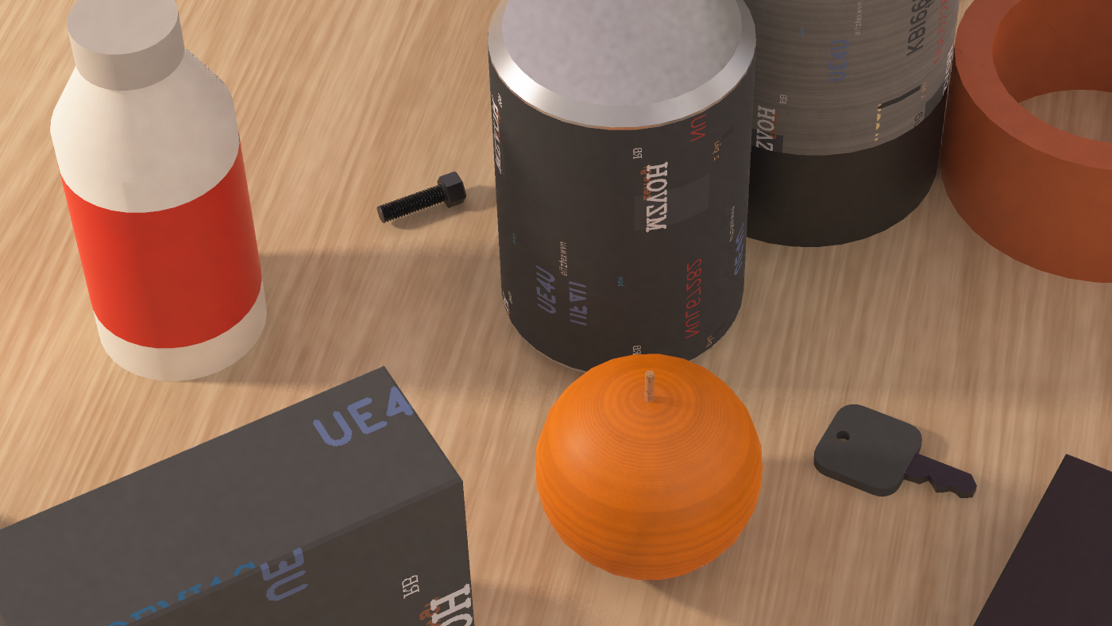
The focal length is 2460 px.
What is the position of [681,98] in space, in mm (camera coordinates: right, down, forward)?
(34, -57, 656)

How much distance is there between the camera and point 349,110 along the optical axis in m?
0.82

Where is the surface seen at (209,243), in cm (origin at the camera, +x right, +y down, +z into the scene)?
(-9.9, -2.0, 70.3)

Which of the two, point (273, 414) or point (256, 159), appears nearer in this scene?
point (273, 414)

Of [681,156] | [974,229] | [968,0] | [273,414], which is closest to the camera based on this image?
[273,414]

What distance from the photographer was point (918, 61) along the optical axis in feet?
2.38

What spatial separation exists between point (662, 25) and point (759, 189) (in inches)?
3.78

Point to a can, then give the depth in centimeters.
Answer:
[622,172], 66.7 centimeters

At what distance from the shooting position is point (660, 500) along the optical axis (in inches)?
25.40

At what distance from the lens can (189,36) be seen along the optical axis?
0.84m

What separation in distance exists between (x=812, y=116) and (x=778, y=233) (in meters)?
0.05

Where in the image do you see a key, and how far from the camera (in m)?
[882, 455], 0.708 m

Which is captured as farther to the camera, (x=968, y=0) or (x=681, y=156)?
(x=968, y=0)

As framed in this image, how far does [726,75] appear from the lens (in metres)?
0.66

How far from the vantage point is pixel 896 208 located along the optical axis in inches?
30.30

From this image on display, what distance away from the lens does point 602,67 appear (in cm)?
66.4

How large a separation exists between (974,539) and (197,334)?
23.3cm

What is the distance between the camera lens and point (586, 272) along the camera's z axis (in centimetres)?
69.8

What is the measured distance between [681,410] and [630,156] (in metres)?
0.07
